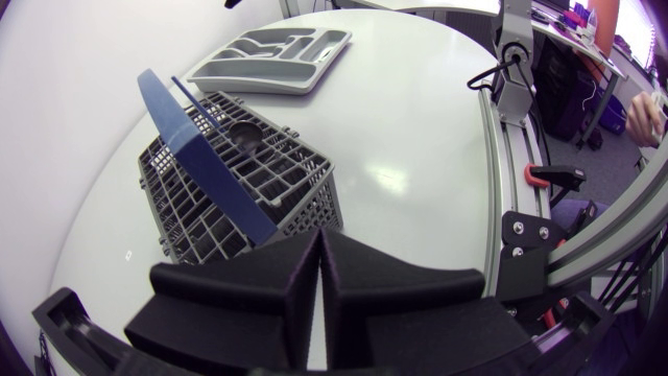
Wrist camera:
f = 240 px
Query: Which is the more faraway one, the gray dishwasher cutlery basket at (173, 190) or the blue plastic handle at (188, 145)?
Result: The gray dishwasher cutlery basket is more distant.
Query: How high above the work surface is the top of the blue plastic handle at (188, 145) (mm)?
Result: Its top is 219 millimetres up.
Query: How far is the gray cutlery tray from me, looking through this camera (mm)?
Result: 473 millimetres from the camera.
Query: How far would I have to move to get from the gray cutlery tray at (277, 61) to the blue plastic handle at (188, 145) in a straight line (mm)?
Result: They're about 449 millimetres apart.
